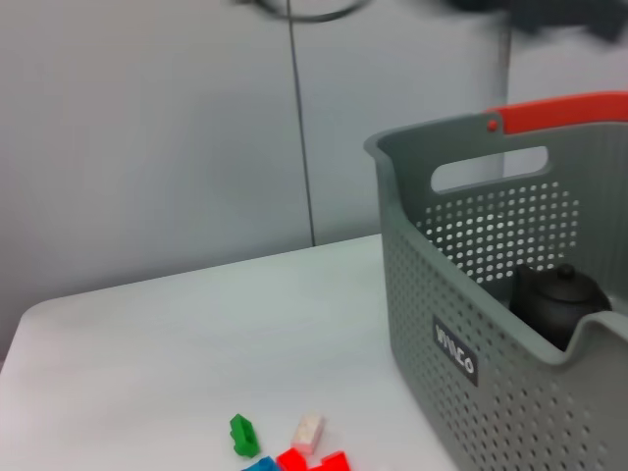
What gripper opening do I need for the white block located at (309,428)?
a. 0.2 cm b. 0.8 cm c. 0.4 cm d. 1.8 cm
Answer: d. 1.8 cm
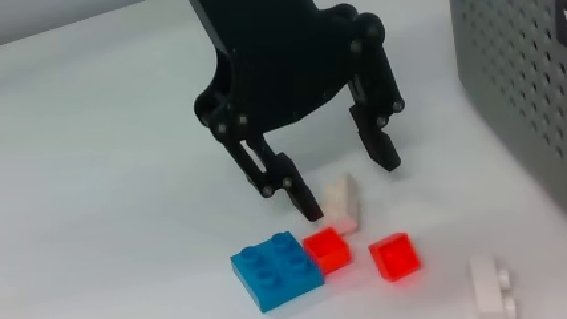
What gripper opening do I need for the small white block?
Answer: 1.7 cm
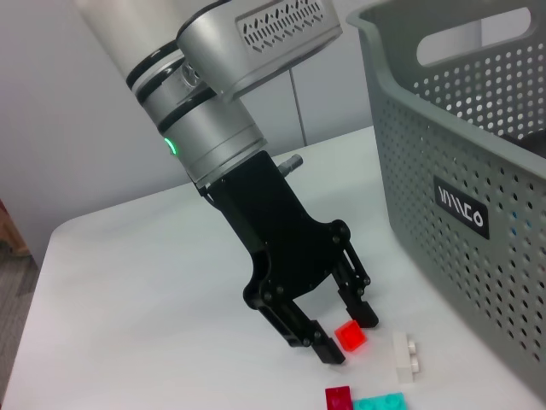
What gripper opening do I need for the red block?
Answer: 1.8 cm
